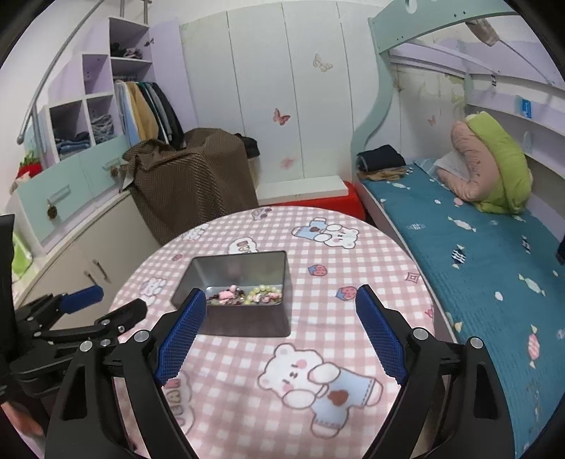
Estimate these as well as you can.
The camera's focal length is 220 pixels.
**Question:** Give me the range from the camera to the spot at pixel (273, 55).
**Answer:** Approximately 114 centimeters.

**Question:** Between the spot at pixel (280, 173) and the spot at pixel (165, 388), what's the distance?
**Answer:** Approximately 161 centimeters.

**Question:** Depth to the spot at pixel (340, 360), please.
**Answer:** Approximately 21 centimeters.

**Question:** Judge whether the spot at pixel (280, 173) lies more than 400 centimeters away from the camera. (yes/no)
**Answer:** No.

